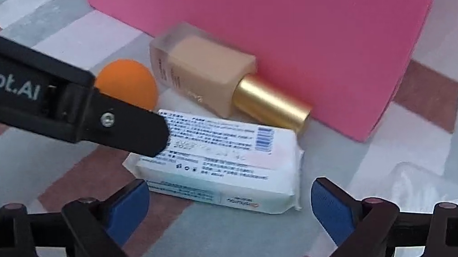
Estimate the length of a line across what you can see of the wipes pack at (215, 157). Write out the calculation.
Real size ~ 4.4 cm
Endpoints: (208, 203), (222, 119)
Size in pixels = sqrt((222 - 208)**2 + (203 - 119)**2) = 85 px
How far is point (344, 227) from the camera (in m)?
0.101
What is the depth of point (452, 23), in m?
0.264
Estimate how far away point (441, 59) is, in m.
0.262
